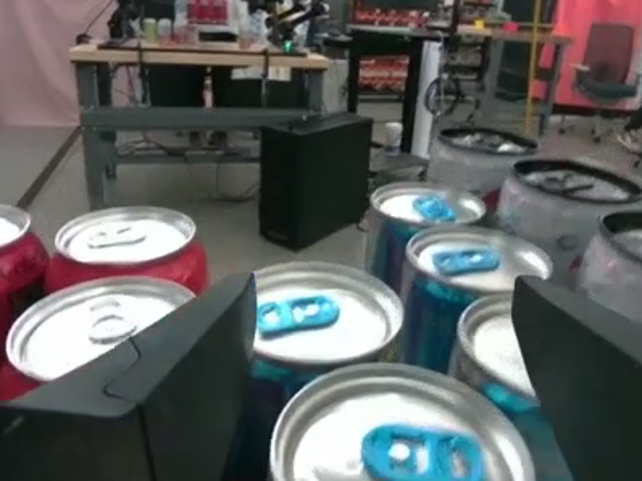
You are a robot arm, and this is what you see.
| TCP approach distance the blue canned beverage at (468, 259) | 8 centimeters. |
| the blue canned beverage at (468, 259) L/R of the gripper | Right. |
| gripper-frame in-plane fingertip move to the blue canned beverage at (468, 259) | Right 4 centimeters; down 3 centimeters. |
